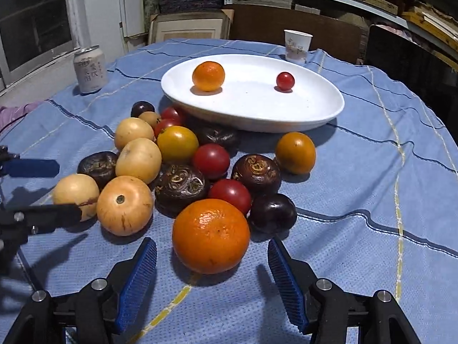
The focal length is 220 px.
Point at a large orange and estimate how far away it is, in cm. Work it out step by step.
Location: (211, 236)
Edge pixels: (172, 244), (249, 228)
Apparent span = √((249 - 172)² + (244 - 228)²) = 79 px
Real span ≈ 4.5 cm
Distance from the camera = focal length · real span / apparent span = 220 · 4.5 / 79 = 12.5 cm
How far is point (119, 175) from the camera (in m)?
0.170
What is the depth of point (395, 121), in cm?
26.9
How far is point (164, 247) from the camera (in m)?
0.149
